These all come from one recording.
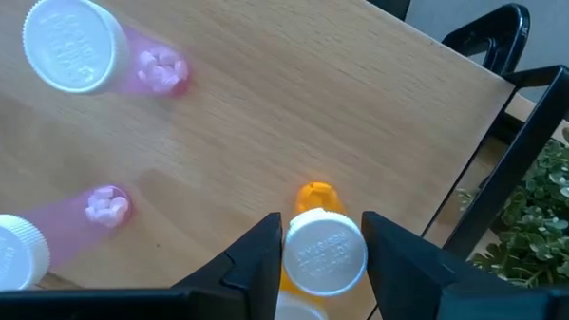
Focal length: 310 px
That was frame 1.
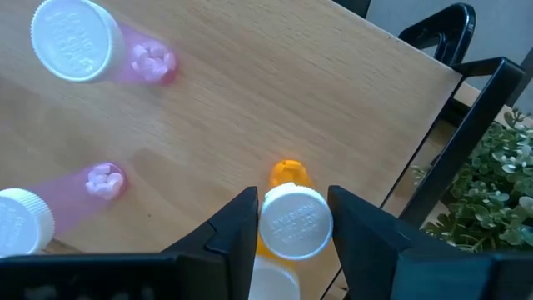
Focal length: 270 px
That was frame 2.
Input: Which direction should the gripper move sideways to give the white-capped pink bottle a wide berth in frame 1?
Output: right
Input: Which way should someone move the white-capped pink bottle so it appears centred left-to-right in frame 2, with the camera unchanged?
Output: right
